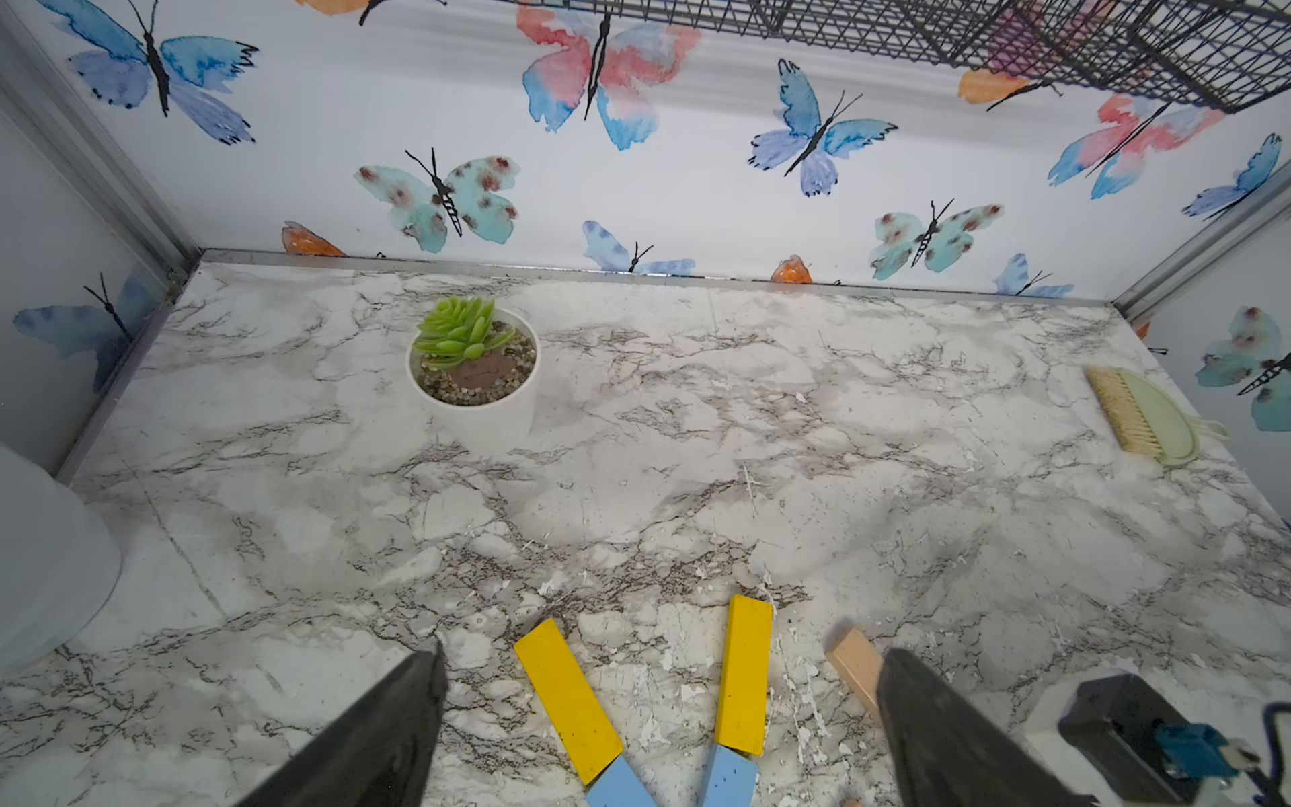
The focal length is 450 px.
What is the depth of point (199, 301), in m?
0.41
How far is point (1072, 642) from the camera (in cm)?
37.4
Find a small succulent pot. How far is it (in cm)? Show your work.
Position in the image: (491, 427)
Opposite edges: (406, 365), (537, 385)
Size in the image = sqrt((537 - 406)^2 + (385 - 365)^2) = 133 px
Physical size ≈ 9.1 cm
Depth = focal length * physical size / size in the image = 450 * 9.1 / 133 = 30.8 cm
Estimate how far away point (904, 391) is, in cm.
49.0
